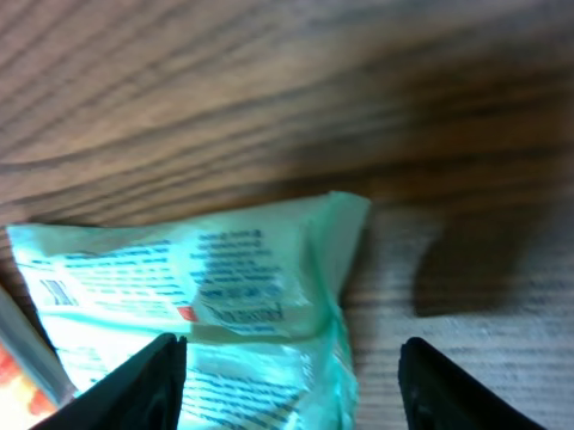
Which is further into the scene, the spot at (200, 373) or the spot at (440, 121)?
spot at (200, 373)
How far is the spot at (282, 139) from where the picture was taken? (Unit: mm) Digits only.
103
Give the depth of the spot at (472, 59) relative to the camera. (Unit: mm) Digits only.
82
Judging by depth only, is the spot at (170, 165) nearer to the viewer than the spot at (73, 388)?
yes
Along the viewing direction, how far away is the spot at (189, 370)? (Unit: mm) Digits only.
116
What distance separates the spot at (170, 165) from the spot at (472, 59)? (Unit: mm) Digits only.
86
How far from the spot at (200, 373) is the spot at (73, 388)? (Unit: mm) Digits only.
95
